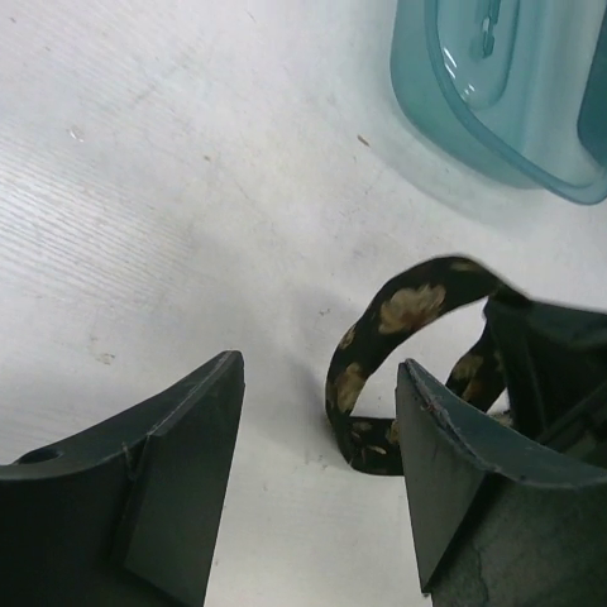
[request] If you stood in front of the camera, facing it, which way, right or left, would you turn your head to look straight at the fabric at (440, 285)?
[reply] left
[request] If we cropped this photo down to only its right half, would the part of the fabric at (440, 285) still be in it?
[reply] yes
